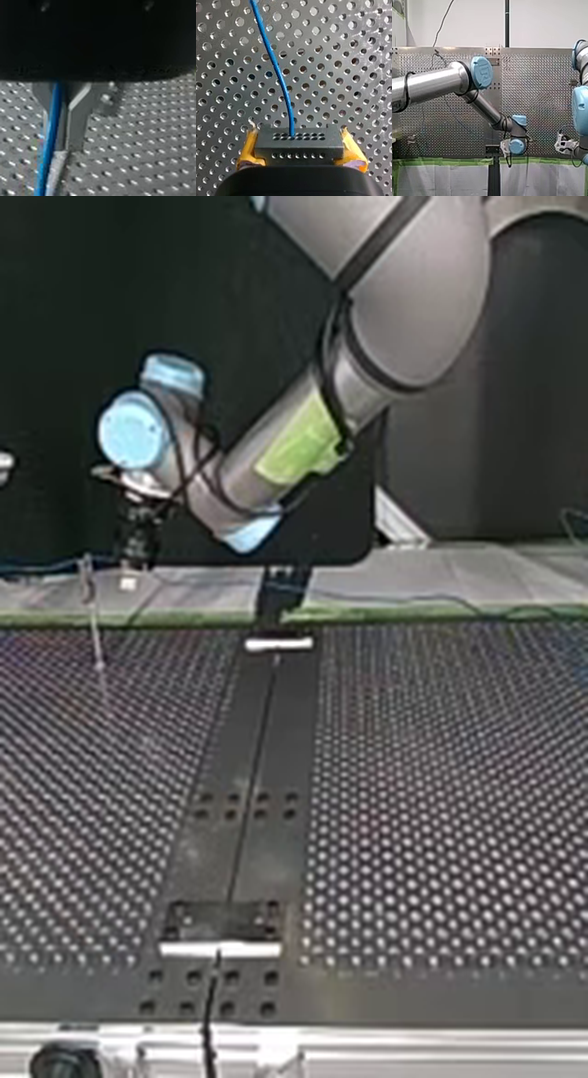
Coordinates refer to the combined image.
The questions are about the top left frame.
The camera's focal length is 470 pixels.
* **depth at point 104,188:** 0.342 m
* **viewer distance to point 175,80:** 0.571 m
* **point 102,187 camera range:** 0.342 m
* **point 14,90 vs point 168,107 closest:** point 14,90
